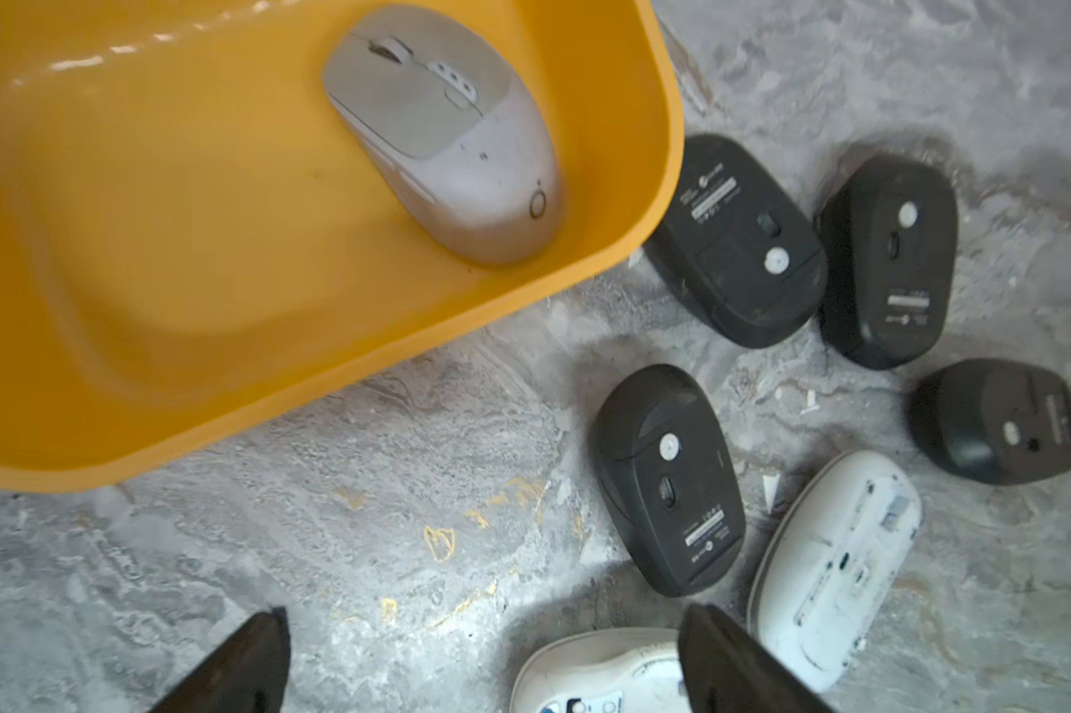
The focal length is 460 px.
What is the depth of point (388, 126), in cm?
16.1
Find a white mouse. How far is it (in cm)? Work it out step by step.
Location: (435, 105)
Edges: (386, 179), (523, 84)
Span in the image = √((523 − 386)² + (179 − 84)²) = 167 px
Real span ≈ 6.0 cm
Depth = focal length × real span ÷ span in the image = 460 × 6.0 ÷ 167 = 16.5 cm
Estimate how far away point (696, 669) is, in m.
0.088
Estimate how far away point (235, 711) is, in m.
0.074
